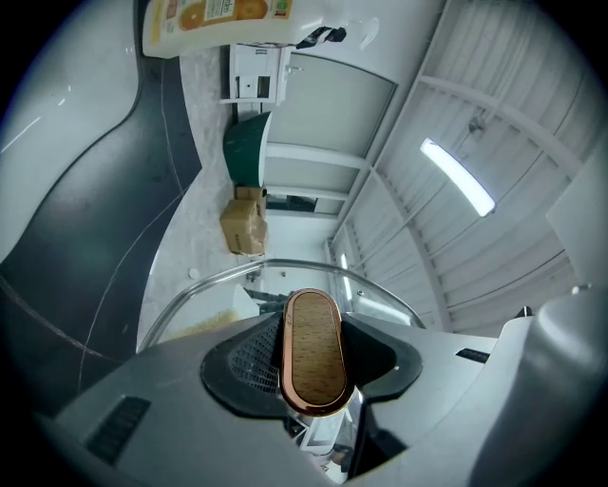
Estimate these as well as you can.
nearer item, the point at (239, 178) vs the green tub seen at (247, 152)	the green tub seen at (247, 152)
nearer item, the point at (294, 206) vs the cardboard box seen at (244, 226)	the cardboard box seen at (244, 226)
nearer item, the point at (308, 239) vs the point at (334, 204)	the point at (334, 204)
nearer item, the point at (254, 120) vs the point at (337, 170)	the point at (254, 120)
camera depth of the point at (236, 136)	5 feet
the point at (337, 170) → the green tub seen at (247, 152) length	6 feet
